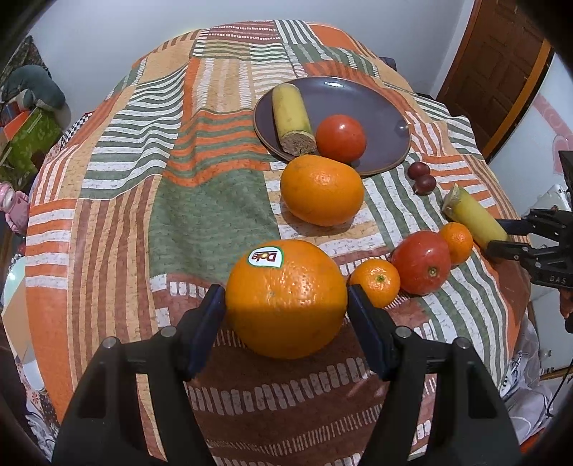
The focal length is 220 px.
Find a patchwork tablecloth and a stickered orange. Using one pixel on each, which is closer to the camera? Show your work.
Patchwork tablecloth: at (201, 222), depth ≈ 17.2 cm
Stickered orange: at (287, 299), depth ≈ 9.4 cm
Comparison: 9.4 < 17.2
Closer to the camera: stickered orange
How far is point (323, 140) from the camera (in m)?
0.187
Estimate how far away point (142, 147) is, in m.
0.208
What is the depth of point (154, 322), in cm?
12.4
